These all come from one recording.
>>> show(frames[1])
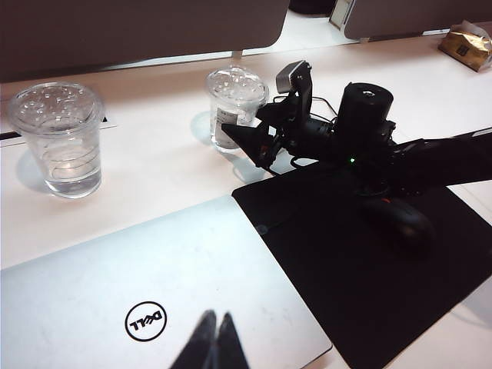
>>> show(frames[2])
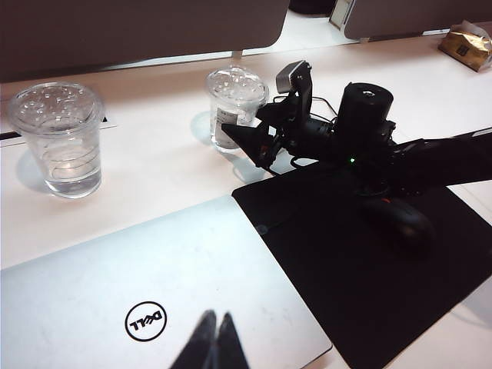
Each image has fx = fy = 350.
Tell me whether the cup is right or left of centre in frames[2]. left
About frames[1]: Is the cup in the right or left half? left
